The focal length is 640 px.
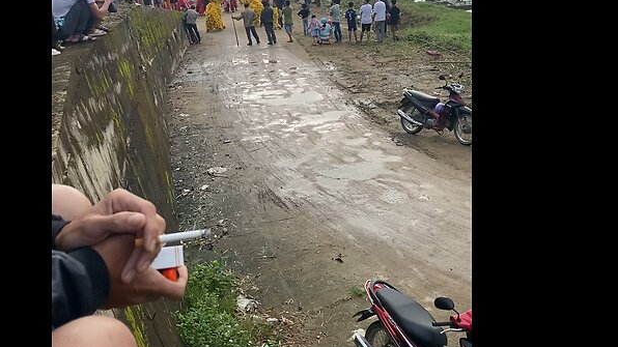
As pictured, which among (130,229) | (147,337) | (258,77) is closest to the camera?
(130,229)

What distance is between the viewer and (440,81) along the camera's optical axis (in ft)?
40.9

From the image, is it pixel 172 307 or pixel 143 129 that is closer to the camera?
pixel 172 307

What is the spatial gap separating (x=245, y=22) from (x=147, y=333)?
1369 centimetres

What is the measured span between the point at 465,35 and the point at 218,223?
9829mm

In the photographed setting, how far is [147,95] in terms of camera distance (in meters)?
8.91

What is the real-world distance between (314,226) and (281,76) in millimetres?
7136

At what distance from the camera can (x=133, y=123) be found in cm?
674

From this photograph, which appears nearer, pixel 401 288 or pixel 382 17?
pixel 401 288

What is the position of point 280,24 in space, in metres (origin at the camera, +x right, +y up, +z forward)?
(-0.79, 4.21, 17.78)

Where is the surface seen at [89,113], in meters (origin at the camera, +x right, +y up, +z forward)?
(-1.72, 0.47, 4.92)

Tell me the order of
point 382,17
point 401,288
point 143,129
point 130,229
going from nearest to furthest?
1. point 130,229
2. point 401,288
3. point 143,129
4. point 382,17

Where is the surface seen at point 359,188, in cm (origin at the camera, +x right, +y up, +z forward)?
(61, -17, 788)

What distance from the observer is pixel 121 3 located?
11767 mm

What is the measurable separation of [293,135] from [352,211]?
2.92 m

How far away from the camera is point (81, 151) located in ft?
13.7

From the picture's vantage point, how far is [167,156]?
8.60m

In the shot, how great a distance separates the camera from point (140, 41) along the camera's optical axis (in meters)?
10.4

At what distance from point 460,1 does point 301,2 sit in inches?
234

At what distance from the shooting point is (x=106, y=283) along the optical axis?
3.92ft

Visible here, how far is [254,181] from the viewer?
816 centimetres

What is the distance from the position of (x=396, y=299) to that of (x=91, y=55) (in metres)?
3.58

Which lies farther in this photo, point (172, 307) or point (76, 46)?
point (76, 46)
